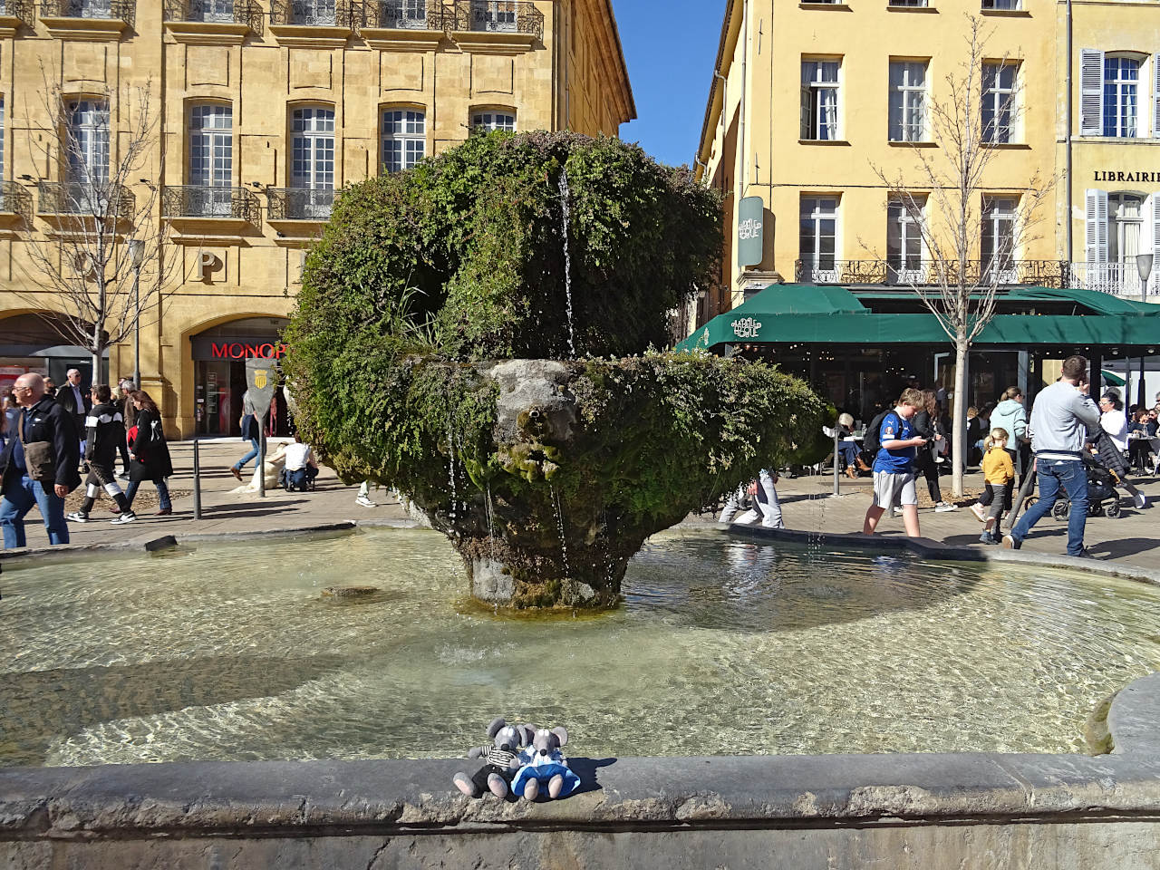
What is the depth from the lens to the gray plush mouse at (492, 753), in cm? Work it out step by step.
Edges: (504, 718), (471, 797)
Real size parallel to the image plane ≈ 22.4 cm
Size in pixels = sqrt((504 - 471)^2 + (797 - 718)^2) = 86 px
Focal length ≈ 850 px
Depth = focal length * real size / size in pixels = 850 * 22.4 / 86 = 221.4 cm
